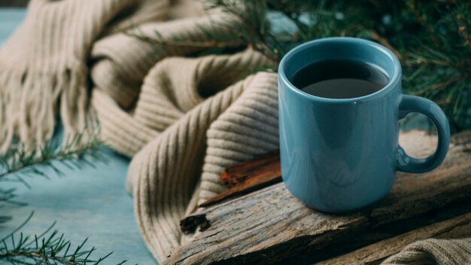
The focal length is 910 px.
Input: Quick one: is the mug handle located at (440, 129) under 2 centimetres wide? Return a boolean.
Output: false
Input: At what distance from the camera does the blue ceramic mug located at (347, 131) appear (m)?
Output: Roughly 0.590 metres.
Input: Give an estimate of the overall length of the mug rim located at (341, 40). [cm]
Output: 8.1 centimetres, roughly.
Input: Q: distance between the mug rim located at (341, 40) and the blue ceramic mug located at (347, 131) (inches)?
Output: My estimate is 3.0 inches.
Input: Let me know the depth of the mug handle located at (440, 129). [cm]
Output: Roughly 61.8 centimetres.
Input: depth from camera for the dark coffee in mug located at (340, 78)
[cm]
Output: That's 63.8 centimetres.
